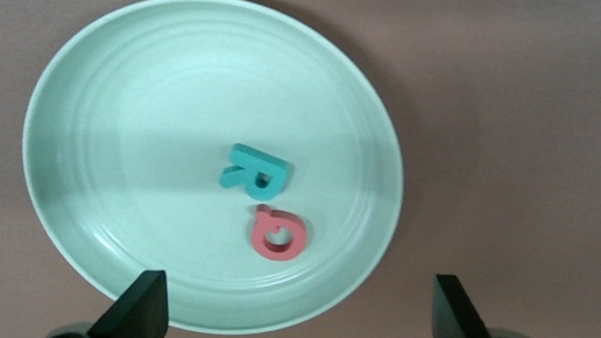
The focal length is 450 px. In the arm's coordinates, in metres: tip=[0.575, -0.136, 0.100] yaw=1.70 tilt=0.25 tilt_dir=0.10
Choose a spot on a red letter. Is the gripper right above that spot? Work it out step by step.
Red letter: pixel (277, 233)
Spot straight below the gripper: (312, 176)
Gap right in the picture ≈ -0.022 m
Gap up in the picture ≈ -0.036 m
Picture right, in the arm's axes = (cos(yaw), sin(yaw)) = (cos(1.70), sin(1.70)) = (-0.129, 0.992)
Picture up, in the arm's axes = (-sin(yaw), cos(yaw)) = (-0.992, -0.129)
Move = gap right × picture right + gap up × picture up = -0.022 × (-0.129, 0.992) + (-0.036) × (-0.992, -0.129) = (0.039, -0.017) m
Goal = tip + move = (0.575, -0.136) + (0.039, -0.017) = (0.614, -0.153) m
Distance to move = √(0.039² + (-0.017)²) = 0.043 m
Lined up (within 0.02 m)? 0.043 ≥ 0.02, so no
